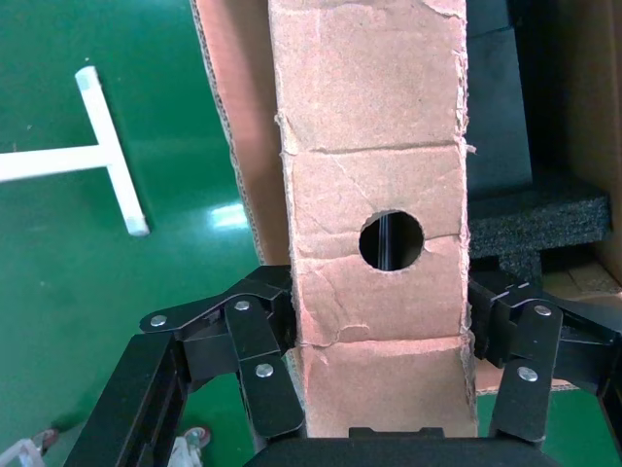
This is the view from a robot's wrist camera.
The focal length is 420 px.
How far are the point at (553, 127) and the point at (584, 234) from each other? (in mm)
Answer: 170 mm.
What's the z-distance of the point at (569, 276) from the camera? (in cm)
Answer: 43.5 cm.
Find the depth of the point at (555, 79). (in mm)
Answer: 471 mm.
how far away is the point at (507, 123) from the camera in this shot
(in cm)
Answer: 46.8 cm.
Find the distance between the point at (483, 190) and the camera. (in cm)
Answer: 49.2 cm.
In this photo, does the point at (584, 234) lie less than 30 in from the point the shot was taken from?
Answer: Yep.
